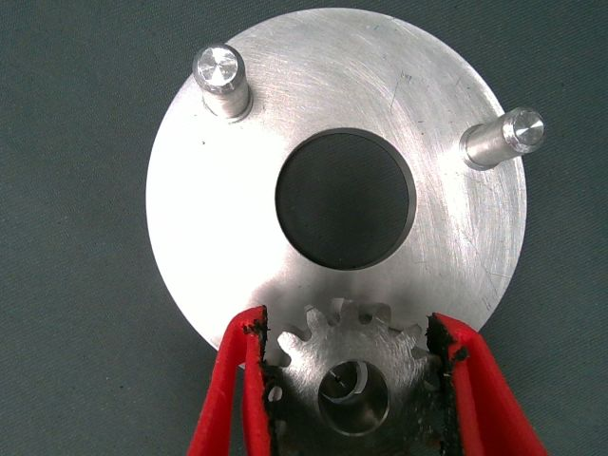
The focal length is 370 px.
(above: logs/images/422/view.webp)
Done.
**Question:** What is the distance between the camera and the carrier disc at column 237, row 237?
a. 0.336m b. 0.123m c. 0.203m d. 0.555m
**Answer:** b.

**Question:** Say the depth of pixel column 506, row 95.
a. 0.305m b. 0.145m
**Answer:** b.

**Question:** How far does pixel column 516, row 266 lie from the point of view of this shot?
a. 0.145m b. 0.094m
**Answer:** a.

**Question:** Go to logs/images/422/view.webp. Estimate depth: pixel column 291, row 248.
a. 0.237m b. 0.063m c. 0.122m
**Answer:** c.

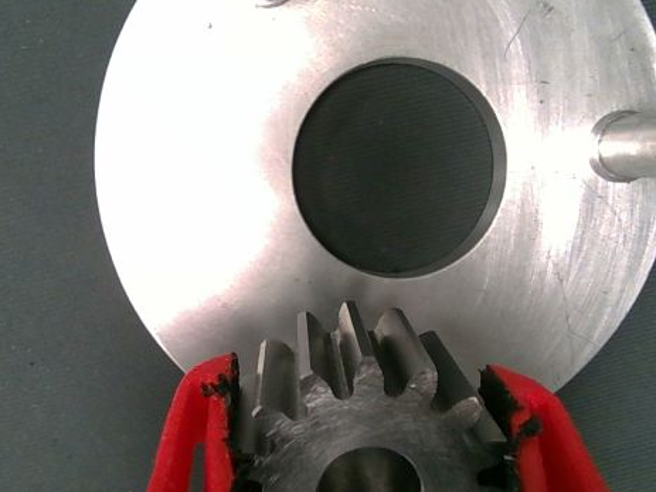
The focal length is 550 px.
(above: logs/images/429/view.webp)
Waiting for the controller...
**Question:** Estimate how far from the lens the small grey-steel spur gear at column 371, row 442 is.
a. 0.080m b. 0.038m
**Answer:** a.

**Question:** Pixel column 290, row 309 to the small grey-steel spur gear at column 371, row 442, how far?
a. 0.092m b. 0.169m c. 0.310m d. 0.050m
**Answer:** d.

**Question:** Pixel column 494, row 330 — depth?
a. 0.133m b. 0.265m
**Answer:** a.

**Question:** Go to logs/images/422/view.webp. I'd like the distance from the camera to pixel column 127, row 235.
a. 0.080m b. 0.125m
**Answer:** b.

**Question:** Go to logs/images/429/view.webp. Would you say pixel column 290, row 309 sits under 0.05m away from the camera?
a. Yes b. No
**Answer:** b.

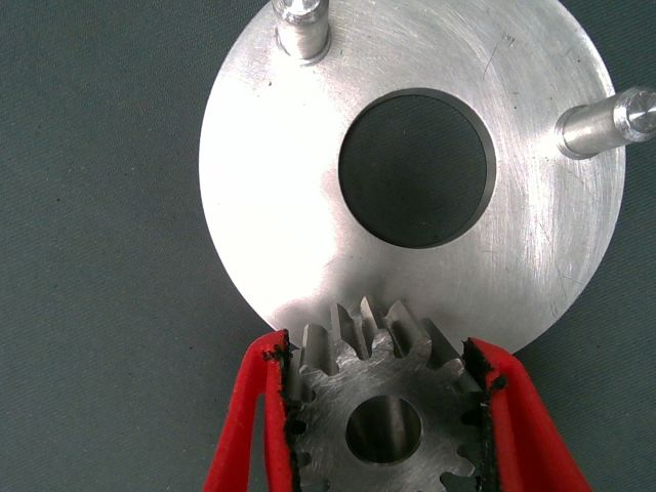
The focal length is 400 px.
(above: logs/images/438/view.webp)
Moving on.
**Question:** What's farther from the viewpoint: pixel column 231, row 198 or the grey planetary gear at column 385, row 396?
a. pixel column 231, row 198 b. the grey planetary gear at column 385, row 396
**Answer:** a.

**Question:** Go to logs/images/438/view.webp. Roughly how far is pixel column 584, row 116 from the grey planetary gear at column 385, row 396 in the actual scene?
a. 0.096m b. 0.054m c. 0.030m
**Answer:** a.

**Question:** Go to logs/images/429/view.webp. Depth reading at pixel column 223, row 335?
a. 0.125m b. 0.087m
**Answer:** a.

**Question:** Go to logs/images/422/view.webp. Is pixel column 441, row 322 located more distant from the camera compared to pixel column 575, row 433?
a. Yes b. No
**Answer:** b.

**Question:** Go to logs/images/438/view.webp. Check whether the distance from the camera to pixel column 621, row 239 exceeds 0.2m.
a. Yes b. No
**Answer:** b.

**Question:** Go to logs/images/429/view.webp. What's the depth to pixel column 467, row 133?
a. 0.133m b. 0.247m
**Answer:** a.

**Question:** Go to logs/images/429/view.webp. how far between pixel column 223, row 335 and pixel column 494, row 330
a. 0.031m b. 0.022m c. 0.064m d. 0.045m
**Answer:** c.

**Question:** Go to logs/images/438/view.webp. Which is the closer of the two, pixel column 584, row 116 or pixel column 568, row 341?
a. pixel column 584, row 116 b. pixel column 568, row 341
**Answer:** a.

